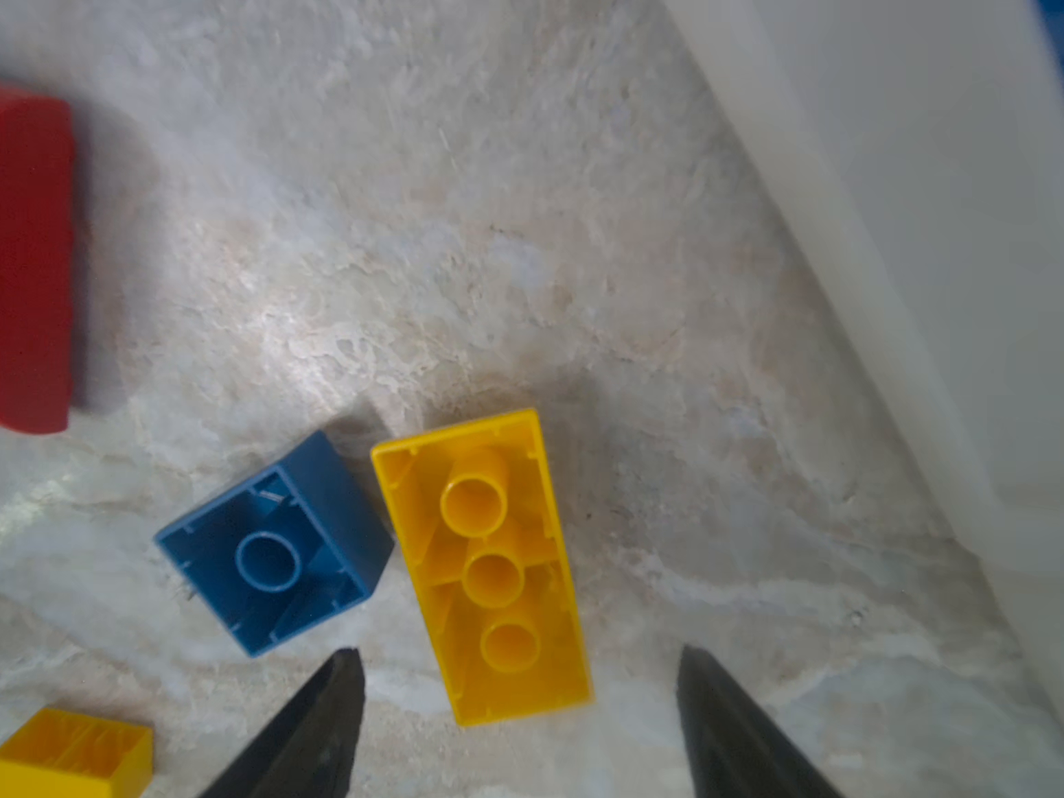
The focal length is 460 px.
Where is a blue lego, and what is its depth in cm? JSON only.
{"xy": [282, 553], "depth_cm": 10.0}
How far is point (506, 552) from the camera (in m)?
0.09
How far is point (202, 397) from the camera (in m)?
0.11
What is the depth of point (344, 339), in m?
0.10
